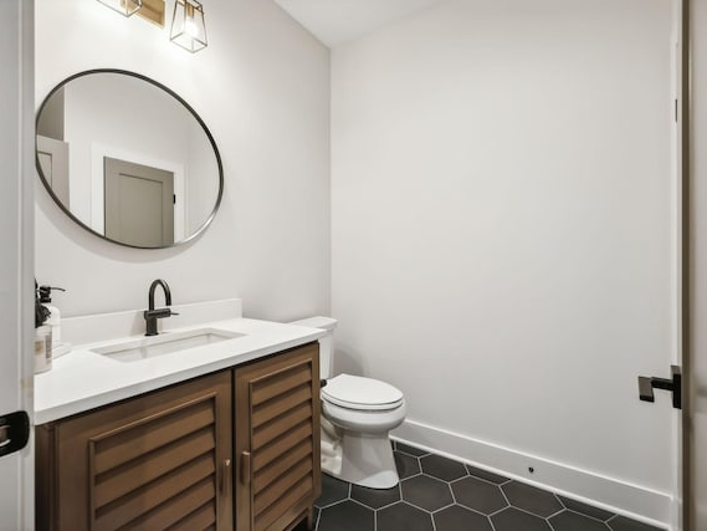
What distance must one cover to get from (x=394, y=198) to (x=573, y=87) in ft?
3.45

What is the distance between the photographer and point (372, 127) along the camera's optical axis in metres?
2.32

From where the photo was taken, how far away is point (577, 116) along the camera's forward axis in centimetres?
169

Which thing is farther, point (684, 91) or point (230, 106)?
point (230, 106)

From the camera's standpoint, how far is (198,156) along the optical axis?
1.68 meters

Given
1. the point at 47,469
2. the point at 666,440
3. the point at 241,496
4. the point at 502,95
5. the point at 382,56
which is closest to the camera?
the point at 47,469

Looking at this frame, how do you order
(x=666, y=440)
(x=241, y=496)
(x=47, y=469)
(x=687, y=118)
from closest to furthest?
(x=687, y=118) → (x=47, y=469) → (x=241, y=496) → (x=666, y=440)

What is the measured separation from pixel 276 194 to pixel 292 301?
25.8 inches

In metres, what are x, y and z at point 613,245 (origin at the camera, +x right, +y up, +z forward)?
(1.19, 0.09, 1.62)

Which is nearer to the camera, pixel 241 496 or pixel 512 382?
pixel 241 496

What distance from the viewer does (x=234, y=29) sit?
183 centimetres

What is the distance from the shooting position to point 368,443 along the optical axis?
5.90ft

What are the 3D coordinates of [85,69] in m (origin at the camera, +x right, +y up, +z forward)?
(-1.00, 0.73, 1.30)

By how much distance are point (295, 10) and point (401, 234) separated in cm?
150

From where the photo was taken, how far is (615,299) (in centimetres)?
162

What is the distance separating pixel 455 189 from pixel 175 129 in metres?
1.46

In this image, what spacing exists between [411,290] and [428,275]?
0.14 meters

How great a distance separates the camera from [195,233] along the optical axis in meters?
1.65

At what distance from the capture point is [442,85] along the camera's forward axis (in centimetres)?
206

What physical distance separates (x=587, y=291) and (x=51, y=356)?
2091mm

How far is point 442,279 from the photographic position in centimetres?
207

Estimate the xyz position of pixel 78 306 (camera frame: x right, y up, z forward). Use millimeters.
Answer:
(-1002, -149, 1281)
